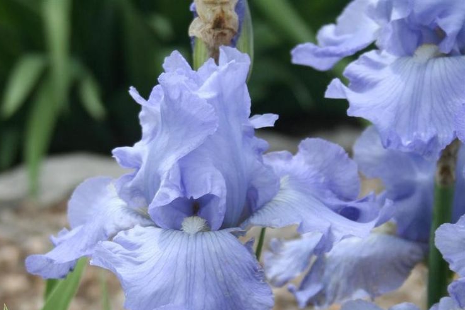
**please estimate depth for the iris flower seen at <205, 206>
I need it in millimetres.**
I'd estimate 520 mm.

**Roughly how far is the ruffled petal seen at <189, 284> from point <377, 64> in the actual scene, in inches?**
My estimate is 5.4 in.

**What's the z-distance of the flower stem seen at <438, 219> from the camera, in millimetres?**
Somewhere near 547 mm.

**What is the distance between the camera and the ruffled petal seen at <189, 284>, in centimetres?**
Roughly 48.1 cm from the viewpoint.

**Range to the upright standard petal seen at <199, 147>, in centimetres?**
Close to 51.7 cm.

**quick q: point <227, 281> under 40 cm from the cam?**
No

